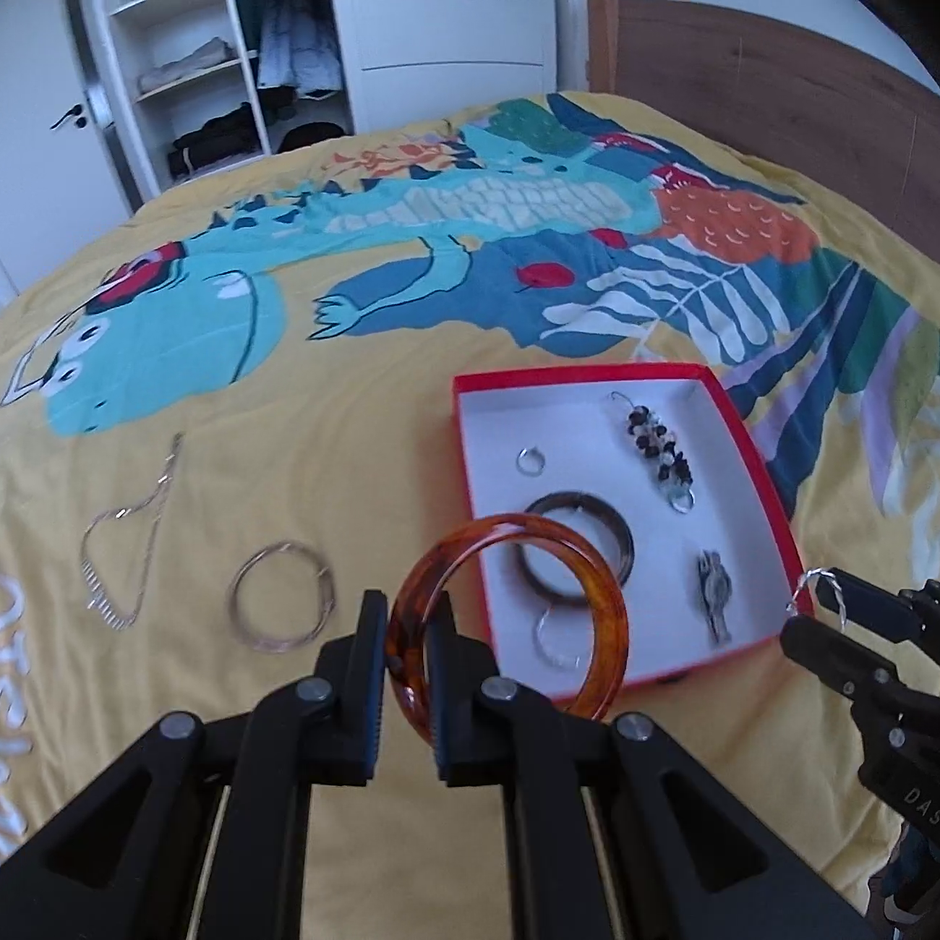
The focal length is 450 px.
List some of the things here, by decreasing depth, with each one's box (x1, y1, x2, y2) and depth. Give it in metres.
red and white box: [453, 363, 803, 698], 0.298 m
silver ring: [516, 446, 546, 477], 0.288 m
black beaded bracelet: [611, 390, 695, 513], 0.279 m
silver chain necklace: [80, 433, 183, 631], 0.264 m
metal bangle bracelet: [513, 491, 635, 607], 0.256 m
silver ring: [228, 541, 336, 653], 0.244 m

